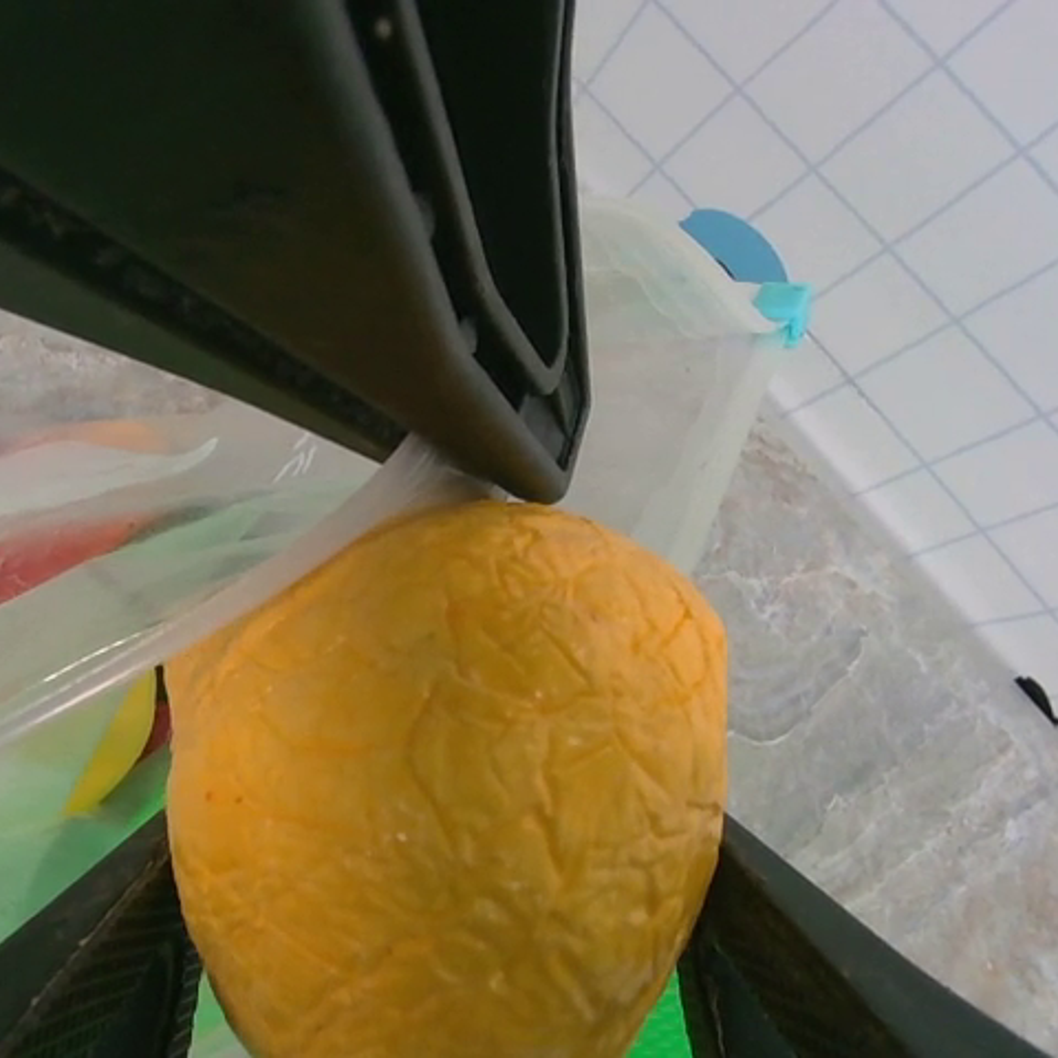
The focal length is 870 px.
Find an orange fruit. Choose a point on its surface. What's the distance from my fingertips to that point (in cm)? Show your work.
Where the fingertips would meet: at (436, 845), depth ~ 9.5 cm
Orange fruit: at (455, 772), depth ~ 7.4 cm
Forward = object depth - fingertip depth = 7.4 - 9.5 = -2.1 cm
Right of the fingertips ~ 0.1 cm
Down from the fingertips ~ -1.4 cm
Distance = sqrt(forward**2 + right**2 + down**2) = sqrt((-2.1)**2 + 0.1**2 + (-1.4)**2) = 2.5 cm
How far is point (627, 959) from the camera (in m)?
0.074
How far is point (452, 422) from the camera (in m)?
0.063
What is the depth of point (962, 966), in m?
0.484
